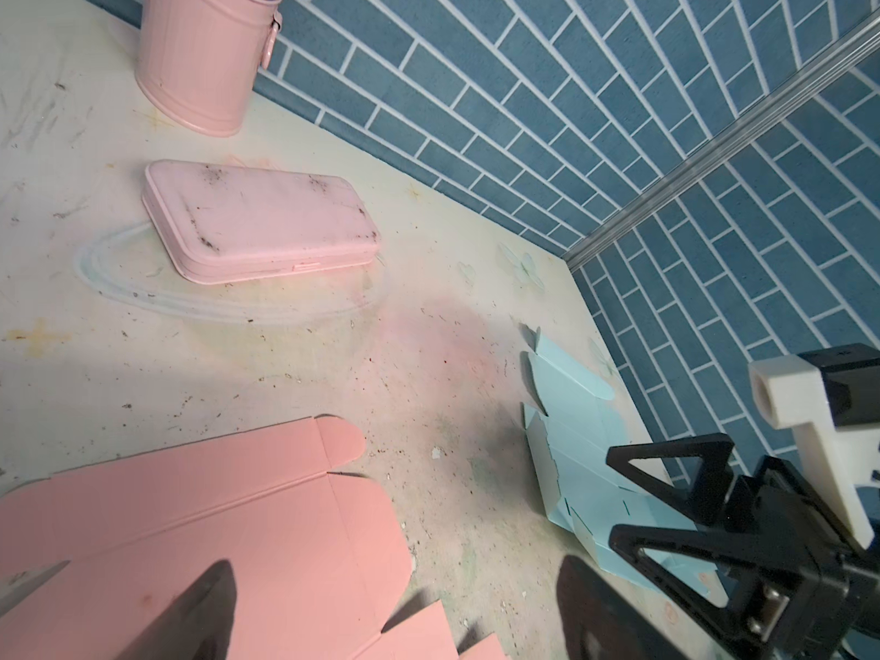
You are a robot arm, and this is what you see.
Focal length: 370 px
* **Cam view up-or-down from the tool axis for the pink pencil cup:** Up
* **TCP lateral offset to the pink pencil cup:** 14.3 centimeters to the left
* **lateral correction for the pink case at pixel column 244, row 223:** Left
* **vertical fingertip jog to the pink case at pixel column 244, row 223 in wrist frame:** 4.7 centimeters up
